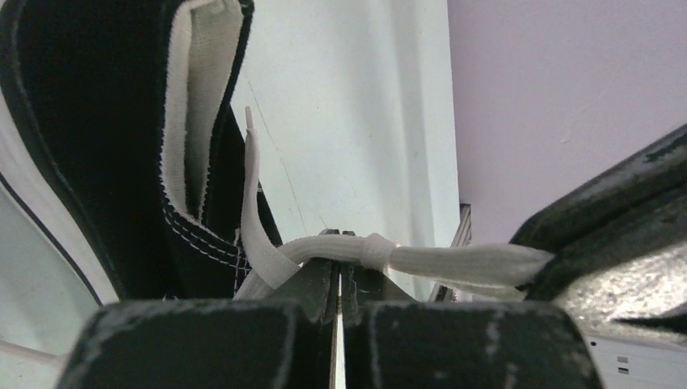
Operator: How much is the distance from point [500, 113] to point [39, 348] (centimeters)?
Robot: 64.0 cm
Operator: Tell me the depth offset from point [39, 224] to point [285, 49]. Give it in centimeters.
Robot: 10.1 cm
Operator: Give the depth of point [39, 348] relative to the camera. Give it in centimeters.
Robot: 10.0 cm
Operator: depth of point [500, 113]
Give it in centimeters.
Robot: 59.9 cm
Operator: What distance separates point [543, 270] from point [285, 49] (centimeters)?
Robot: 17.9 cm
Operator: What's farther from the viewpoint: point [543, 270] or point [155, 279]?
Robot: point [155, 279]
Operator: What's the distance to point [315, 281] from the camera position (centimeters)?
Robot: 8.9 cm
